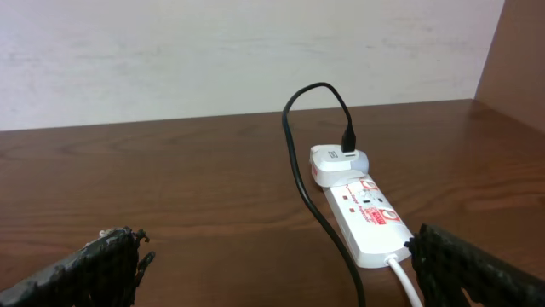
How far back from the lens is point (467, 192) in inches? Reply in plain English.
Point (467, 192) sits about 14.8 inches away.
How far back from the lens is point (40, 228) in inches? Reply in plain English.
Point (40, 228) sits about 13.6 inches away.
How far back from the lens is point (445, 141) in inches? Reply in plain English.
Point (445, 141) sits about 19.6 inches away.
